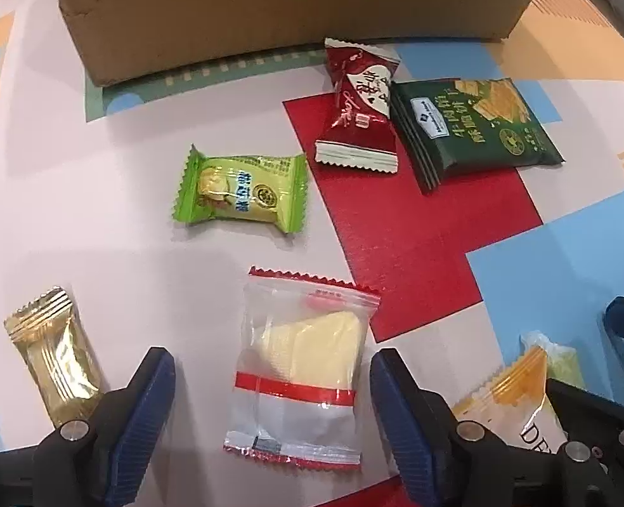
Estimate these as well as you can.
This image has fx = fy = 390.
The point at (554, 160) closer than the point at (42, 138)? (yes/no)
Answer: no
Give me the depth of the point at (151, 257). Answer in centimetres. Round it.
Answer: 13 centimetres
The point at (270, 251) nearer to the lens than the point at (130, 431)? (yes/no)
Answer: no
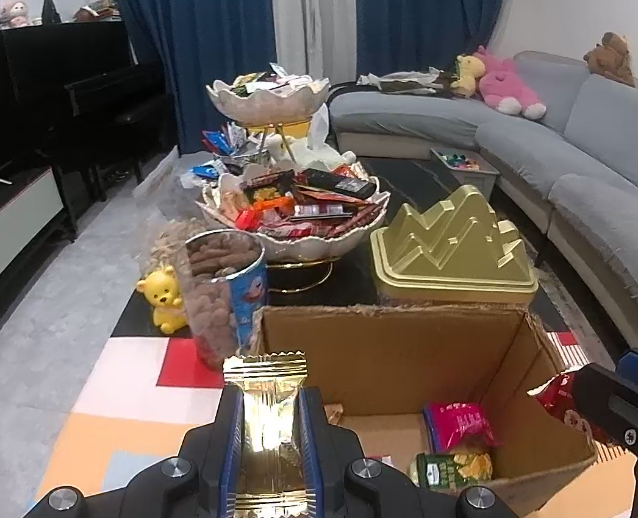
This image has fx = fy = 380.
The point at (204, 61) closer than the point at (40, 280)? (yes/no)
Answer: no
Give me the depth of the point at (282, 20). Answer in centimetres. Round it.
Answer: 216 centimetres
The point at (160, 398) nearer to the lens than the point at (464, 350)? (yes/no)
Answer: no
